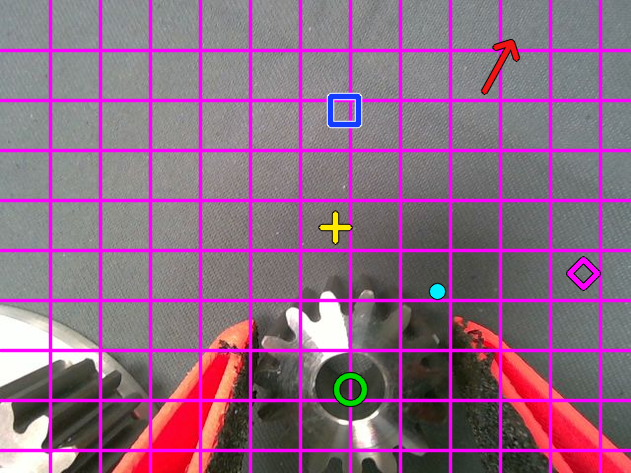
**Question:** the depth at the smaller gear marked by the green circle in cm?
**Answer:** 8.9

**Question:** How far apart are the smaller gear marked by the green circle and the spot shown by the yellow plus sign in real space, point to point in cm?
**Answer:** 4.1

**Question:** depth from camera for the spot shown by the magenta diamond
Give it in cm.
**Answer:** 10.0

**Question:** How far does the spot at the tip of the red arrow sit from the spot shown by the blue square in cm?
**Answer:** 4.7

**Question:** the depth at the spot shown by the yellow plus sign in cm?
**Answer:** 10.3

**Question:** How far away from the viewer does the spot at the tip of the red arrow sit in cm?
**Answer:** 9.8

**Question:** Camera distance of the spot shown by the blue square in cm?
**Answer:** 10.1

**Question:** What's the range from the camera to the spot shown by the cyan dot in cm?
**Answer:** 10.3

